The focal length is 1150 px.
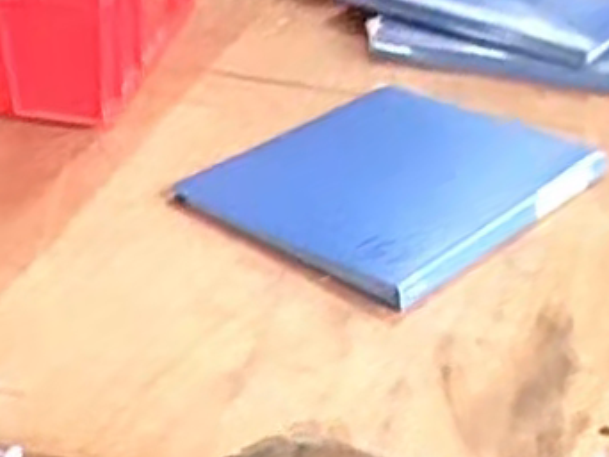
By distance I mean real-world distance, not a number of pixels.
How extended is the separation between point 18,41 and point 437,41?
18.10 inches

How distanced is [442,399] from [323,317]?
121mm

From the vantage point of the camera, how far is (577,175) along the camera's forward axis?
1.032 m

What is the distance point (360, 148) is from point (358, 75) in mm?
160

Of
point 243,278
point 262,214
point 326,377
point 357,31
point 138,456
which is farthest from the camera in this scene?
point 357,31

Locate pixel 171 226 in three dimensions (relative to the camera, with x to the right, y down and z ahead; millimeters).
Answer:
(-106, -1, 916)

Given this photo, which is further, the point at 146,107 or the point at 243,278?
the point at 146,107

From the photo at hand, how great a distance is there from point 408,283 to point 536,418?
0.514 feet

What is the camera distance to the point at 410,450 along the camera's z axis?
705 millimetres

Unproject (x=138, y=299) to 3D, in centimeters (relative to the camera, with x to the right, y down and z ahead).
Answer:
(-12.1, 5.2, 83.2)

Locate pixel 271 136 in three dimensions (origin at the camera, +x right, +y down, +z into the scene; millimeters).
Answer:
(-31, -87, 1094)

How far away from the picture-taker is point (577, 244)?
0.943 metres

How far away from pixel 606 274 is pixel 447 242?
0.130m

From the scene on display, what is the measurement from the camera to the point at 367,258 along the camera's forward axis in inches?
34.67

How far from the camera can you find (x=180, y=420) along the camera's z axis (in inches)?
28.34

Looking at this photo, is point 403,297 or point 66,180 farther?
point 66,180

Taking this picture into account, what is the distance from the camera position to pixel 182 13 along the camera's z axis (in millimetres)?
1287

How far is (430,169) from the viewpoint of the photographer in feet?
3.392

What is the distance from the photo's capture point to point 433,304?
84.4 cm

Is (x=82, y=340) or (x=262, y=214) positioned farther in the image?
(x=262, y=214)

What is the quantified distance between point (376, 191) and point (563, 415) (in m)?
0.318

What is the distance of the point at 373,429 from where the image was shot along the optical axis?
72.1cm

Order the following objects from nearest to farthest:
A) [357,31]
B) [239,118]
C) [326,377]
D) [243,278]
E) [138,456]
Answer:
[138,456]
[326,377]
[243,278]
[239,118]
[357,31]
